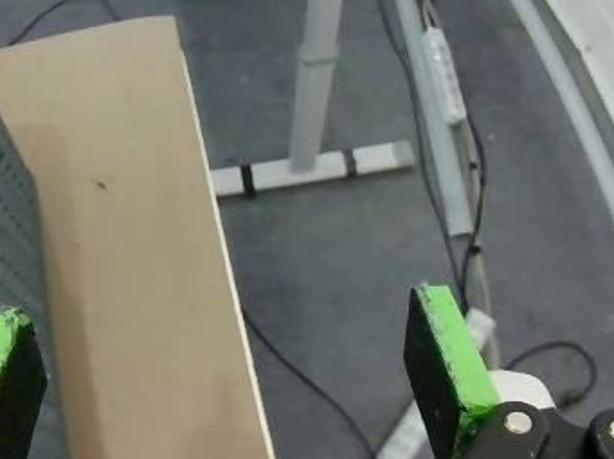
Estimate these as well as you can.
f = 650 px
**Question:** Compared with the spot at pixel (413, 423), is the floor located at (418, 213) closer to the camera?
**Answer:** nope

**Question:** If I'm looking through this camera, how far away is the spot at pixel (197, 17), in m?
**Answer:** 1.606

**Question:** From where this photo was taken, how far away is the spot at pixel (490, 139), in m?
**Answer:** 1.503

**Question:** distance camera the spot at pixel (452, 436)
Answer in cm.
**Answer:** 10.5

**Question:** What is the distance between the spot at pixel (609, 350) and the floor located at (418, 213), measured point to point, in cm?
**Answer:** 53.2

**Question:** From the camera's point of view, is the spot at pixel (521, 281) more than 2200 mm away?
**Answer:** nope

